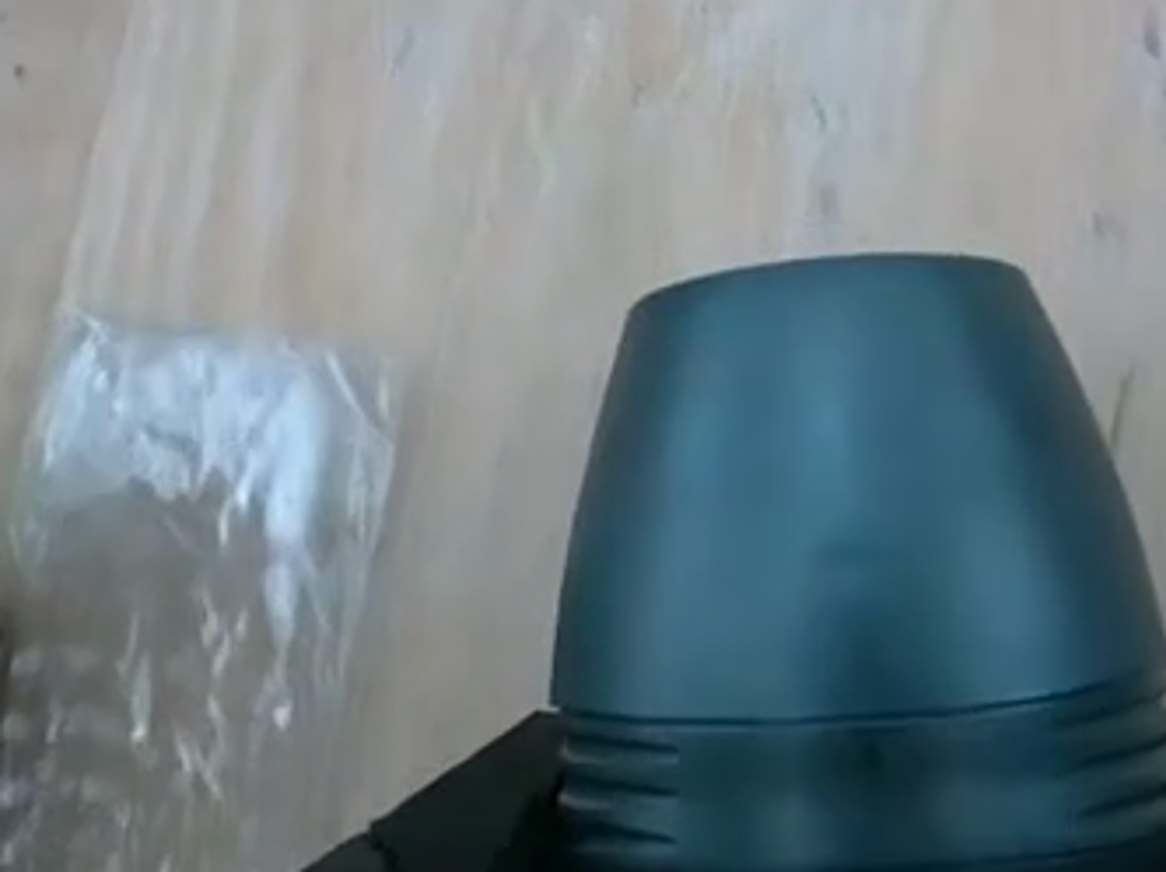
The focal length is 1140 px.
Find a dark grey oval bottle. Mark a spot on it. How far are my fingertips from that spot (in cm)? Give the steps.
Where the fingertips would meet: at (849, 736), depth ~ 11.0 cm
Dark grey oval bottle: at (880, 824), depth ~ 7.3 cm
Forward = object depth - fingertip depth = 7.3 - 11.0 = -3.7 cm
Right of the fingertips ~ -0.1 cm
Down from the fingertips ~ -0.1 cm
Total distance = sqrt(forward**2 + right**2 + down**2) = sqrt((-3.7)**2 + (-0.1)**2 + (-0.1)**2) = 3.7 cm
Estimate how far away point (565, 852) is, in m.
0.08
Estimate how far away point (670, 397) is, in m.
0.08
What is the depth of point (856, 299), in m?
0.08
